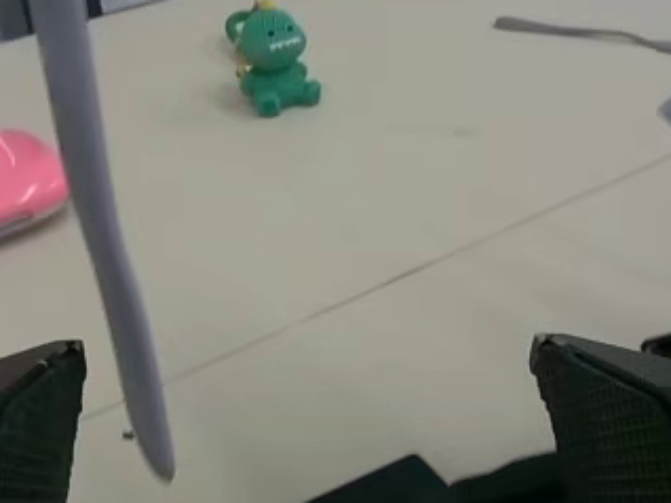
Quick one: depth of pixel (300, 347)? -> 0.262 metres.
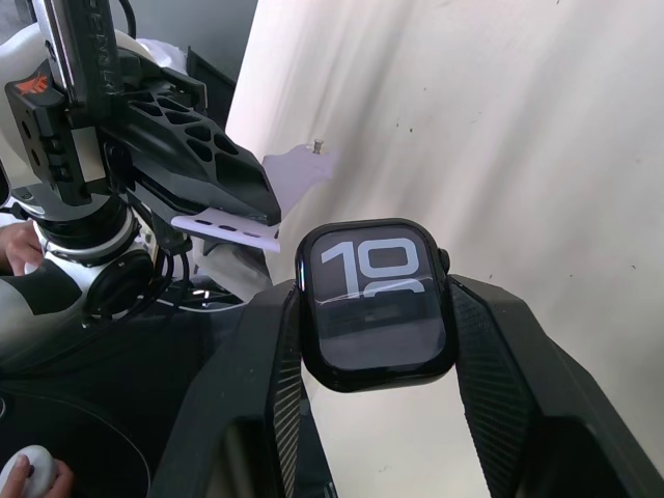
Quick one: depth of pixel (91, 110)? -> 0.123 metres.
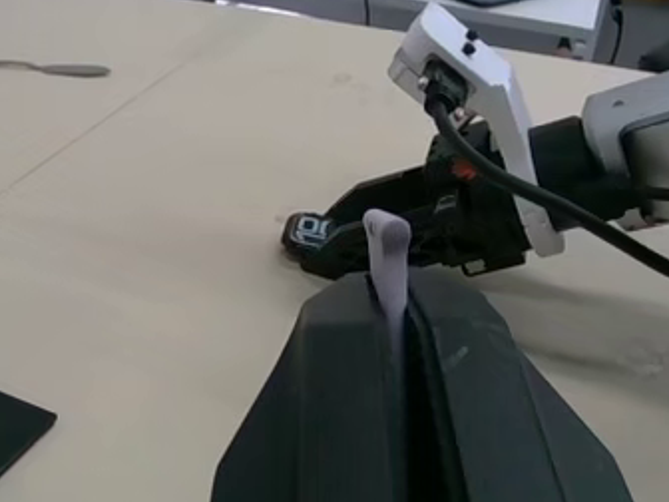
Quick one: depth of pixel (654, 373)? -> 0.338 metres.
